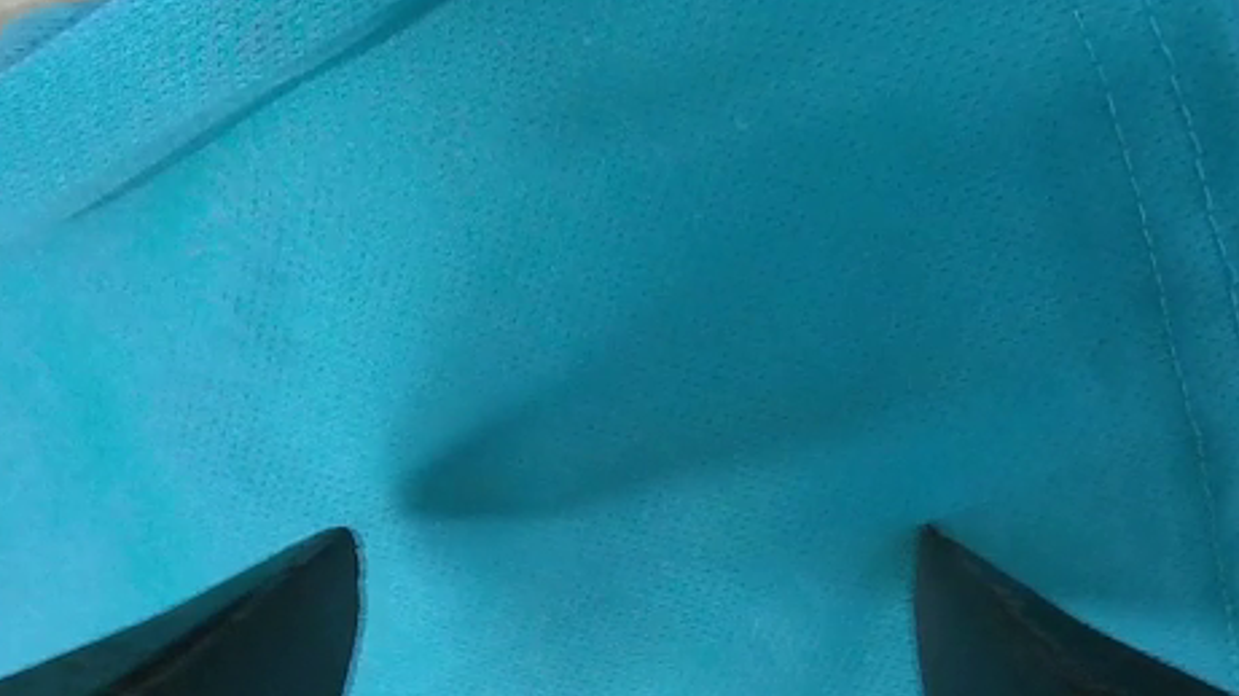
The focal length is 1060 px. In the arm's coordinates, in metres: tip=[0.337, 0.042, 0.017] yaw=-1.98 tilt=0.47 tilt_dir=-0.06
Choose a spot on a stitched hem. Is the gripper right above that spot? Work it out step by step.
Stitched hem: pixel (1213, 326)
Going straight down, the gripper lands at: (640, 538)
Error right in the picture ≈ 0.072 m
Error up in the picture ≈ 0.036 m
Picture right, in the arm's axes = (cos(yaw), sin(yaw)) = (cos(-1.98), sin(-1.98)) = (-0.398, -0.917)
Picture up, in the arm's axes = (-sin(yaw), cos(yaw)) = (0.917, -0.398)
Move = error right × picture right + error up × picture up = 0.072 × (-0.398, -0.917) + 0.036 × (0.917, -0.398) = (0.004, -0.080) m
Target = tip + move = (0.337, 0.042) + (0.004, -0.080) = (0.341, -0.038) m
Length of the move = √(0.004² + (-0.080)²) = 0.080 m
Lined up (within 0.02 m)? 0.080 ≥ 0.02, so no
